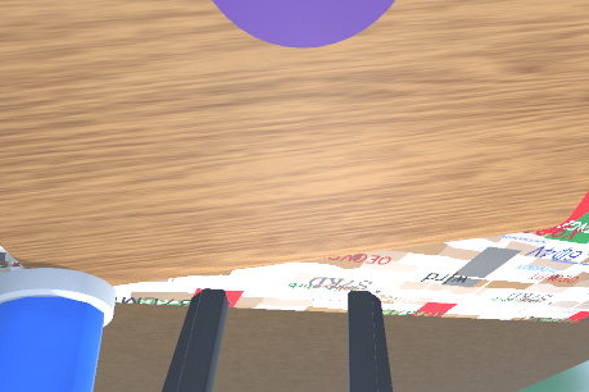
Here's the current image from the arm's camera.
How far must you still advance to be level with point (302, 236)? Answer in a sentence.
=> In the pointing direction, the distance still to close between the jaws and point (302, 236) is 169mm.
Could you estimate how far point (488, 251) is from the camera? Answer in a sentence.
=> In this image, the depth of point (488, 251) is roughly 435mm.
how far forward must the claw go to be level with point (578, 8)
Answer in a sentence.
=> In the pointing direction, the distance still to close between the jaws and point (578, 8) is 169mm.
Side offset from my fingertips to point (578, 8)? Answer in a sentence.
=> The off-center distance of point (578, 8) from the gripper centerline is 132mm to the right.
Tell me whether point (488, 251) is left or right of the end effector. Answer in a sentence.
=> To center on point (488, 251), the arm must translate right.
